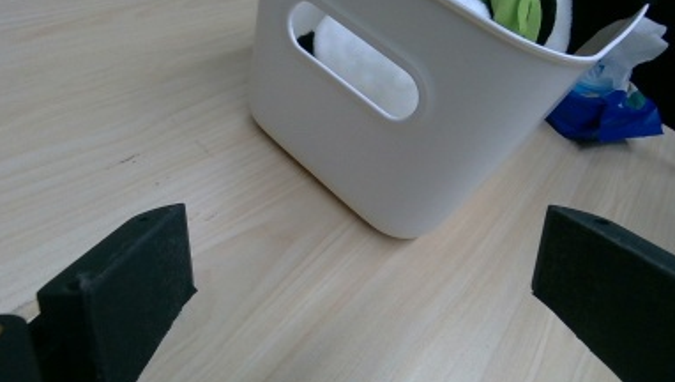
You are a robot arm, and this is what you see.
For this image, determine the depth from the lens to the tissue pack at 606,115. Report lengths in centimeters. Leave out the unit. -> 39.1
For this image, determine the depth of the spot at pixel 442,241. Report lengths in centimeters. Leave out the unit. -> 27.1
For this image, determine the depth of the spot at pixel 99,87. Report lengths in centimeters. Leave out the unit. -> 26.6
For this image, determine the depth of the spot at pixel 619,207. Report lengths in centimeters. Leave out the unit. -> 36.4
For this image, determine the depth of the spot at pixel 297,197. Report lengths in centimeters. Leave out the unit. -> 25.7
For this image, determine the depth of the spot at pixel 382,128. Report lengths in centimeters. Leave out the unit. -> 20.9
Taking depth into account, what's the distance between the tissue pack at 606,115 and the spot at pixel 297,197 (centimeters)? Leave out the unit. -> 33.7
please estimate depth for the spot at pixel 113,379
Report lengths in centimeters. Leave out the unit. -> 6.3
